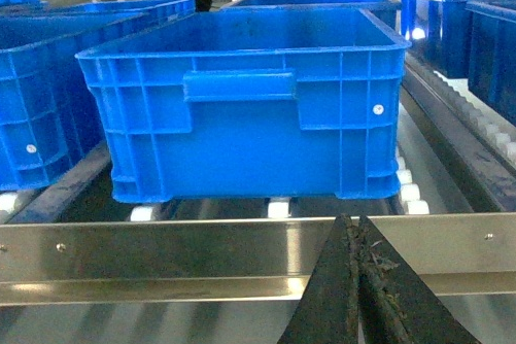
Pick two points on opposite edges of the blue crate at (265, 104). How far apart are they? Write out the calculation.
Real size: about 29.6 cm
Edge pixels: (99, 107), (397, 102)
Size in pixels = sqrt((397 - 99)^2 + (107 - 102)^2) = 298 px
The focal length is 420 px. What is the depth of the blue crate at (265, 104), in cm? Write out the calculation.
Distance from the camera = focal length * real size / size in pixels = 420 * 29.6 / 298 = 41.7 cm
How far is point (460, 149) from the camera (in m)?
0.514
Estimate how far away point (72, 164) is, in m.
0.512
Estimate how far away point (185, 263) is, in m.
0.398
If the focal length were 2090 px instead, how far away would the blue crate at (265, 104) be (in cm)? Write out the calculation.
Distance from the camera = focal length * real size / size in pixels = 2090 * 29.6 / 298 = 207.6 cm
